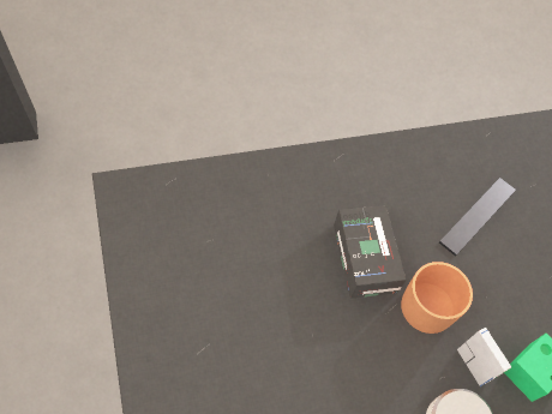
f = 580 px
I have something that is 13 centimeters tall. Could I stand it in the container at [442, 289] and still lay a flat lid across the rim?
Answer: no
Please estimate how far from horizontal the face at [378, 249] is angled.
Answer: approximately 0°
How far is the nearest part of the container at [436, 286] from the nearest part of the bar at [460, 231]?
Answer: approximately 6 centimeters
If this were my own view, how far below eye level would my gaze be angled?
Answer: approximately 58°
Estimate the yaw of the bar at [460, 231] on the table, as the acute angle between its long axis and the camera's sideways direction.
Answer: approximately 46°
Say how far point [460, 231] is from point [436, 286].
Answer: approximately 11 centimeters
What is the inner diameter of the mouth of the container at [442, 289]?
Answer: approximately 8 centimeters
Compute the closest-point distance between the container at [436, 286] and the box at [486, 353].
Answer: approximately 3 centimeters
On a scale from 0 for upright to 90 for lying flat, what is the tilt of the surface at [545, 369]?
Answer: approximately 89°
